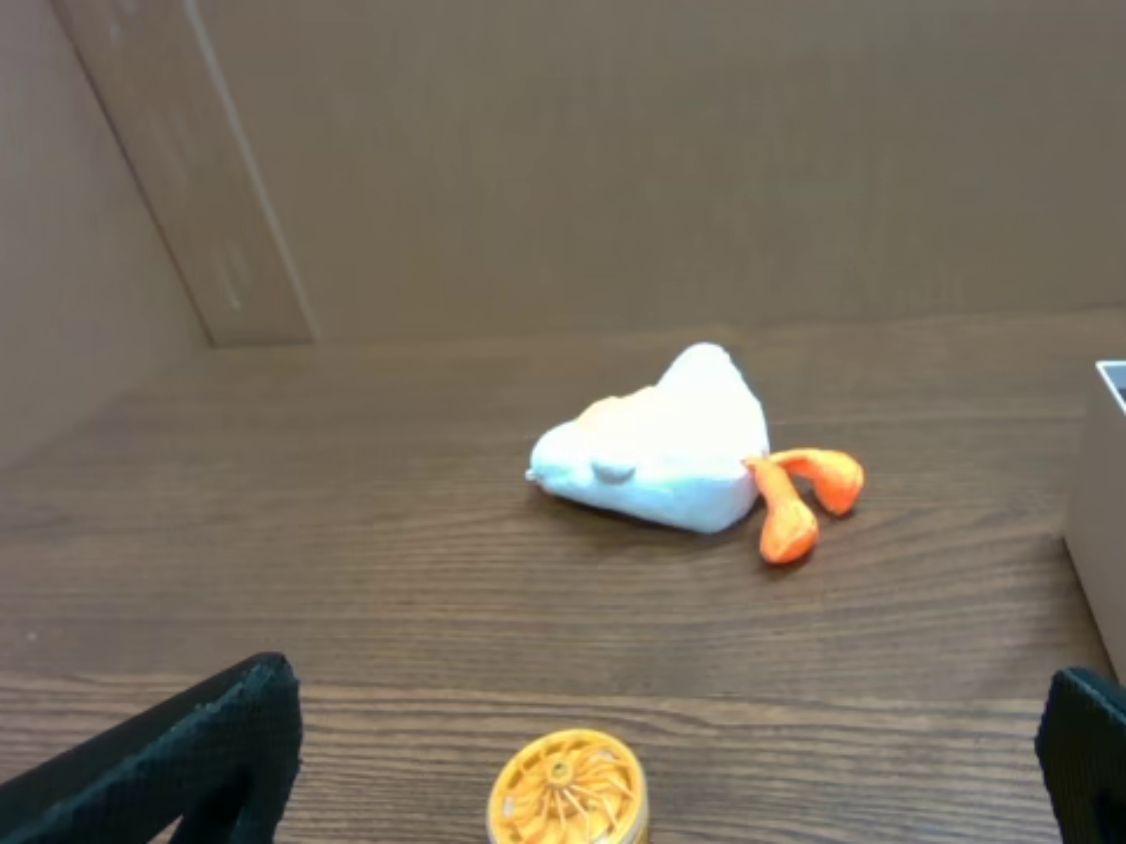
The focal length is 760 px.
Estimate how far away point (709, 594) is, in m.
0.35
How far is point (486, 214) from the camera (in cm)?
59.6
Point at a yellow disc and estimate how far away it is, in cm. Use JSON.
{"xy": [571, 786], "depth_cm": 24.5}
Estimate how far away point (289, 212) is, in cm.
61.5
